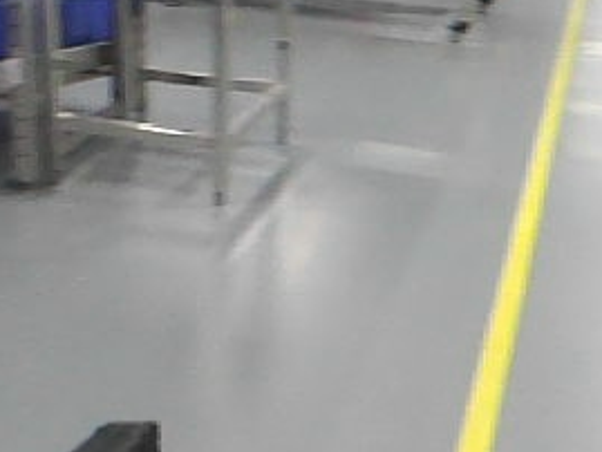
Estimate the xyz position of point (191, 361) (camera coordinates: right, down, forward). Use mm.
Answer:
(-214, 271, 2266)

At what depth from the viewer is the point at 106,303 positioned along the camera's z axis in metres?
2.50

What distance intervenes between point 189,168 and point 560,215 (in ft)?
3.56

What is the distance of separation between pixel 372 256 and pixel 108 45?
1302 millimetres

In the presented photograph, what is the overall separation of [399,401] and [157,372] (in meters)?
0.48

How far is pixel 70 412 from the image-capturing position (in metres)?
2.09

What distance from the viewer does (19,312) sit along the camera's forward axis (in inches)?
96.83

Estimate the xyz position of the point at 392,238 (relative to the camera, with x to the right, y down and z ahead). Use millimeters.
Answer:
(238, 33, 2870)

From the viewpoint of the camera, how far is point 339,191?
3165 millimetres

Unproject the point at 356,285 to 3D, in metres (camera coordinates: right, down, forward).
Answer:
(0.132, 0.140, 2.602)

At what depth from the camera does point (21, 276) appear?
103.19 inches

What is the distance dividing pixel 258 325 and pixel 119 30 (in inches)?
57.98

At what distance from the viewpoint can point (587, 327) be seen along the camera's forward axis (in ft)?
7.93

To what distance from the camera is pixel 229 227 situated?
9.541ft

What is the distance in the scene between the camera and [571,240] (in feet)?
9.46

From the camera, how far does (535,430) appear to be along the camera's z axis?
204.0 centimetres
